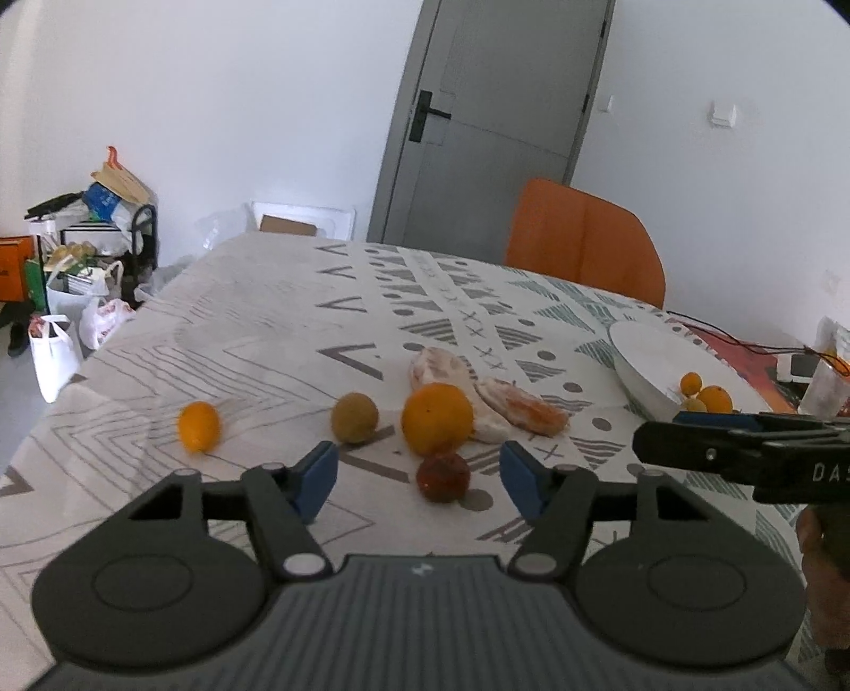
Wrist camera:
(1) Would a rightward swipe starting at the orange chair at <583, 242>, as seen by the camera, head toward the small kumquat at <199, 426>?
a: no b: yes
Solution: a
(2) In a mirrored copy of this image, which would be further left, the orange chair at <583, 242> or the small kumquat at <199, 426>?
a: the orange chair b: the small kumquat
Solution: a
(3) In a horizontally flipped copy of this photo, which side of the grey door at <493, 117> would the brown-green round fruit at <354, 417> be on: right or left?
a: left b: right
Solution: b
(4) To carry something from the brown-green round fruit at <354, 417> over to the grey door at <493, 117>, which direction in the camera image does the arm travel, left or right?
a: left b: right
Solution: b
